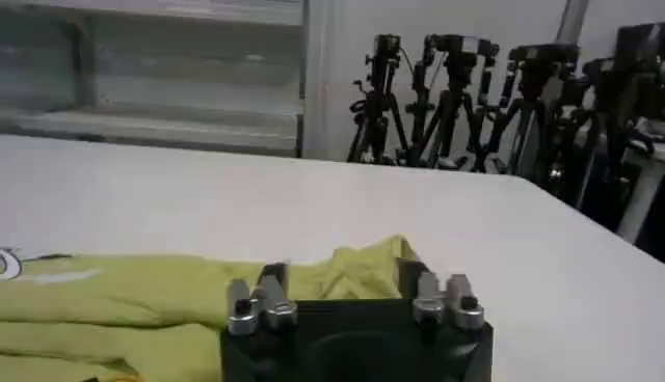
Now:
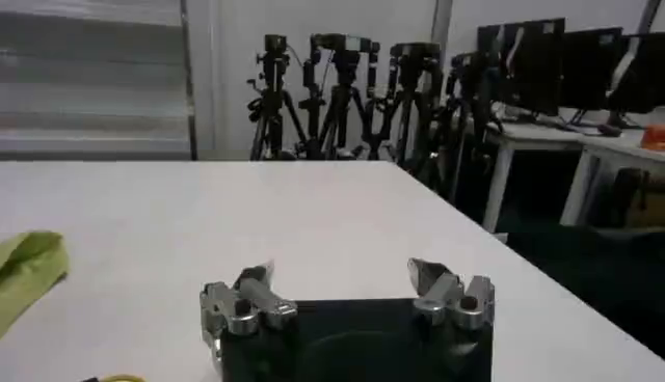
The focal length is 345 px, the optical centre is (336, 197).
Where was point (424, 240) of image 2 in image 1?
[596, 280]
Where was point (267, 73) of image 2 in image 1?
[375, 74]
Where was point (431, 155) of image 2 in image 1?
[552, 172]
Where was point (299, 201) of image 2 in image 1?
[425, 213]
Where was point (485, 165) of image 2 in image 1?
[622, 190]
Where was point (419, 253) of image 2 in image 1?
[595, 298]
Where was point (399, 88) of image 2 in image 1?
[517, 96]
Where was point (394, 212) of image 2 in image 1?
[543, 238]
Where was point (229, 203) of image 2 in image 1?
[349, 207]
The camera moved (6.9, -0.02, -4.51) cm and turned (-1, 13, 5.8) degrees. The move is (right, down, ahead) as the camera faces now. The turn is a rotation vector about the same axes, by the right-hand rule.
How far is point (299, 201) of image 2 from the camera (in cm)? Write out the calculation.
Same point in image 1: (425, 213)
Lens distortion: small
Corrected for the turn = (425, 213) rotated by (1, -13, -5.8) degrees = (346, 202)
Disparity in x = 346 − 299 = 47 px
Pixels from centre = 346 − 336 = 10 px
Depth = (focal length × move right − pixels from centre × move ahead) / disparity = (345 × 6.9 − 10 × (-4.51)) / 47 = (2380.5 − (-45.1)) / 47 = 2425.6 / 47 = 51.6 cm
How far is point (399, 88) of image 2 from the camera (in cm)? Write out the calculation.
Same point in image 1: (517, 96)
Lens distortion: small
Corrected for the turn = (517, 96) rotated by (1, -13, -5.8) degrees = (417, 85)
Disparity in x = 417 − 399 = 18 px
Pixels from centre = 417 − 336 = 81 px
Depth = (focal length × move right − pixels from centre × move ahead) / disparity = (345 × 6.9 − 81 × (-4.51)) / 18 = (2380.5 − (-365.31)) / 18 = 2745.81 / 18 = 152.5 cm
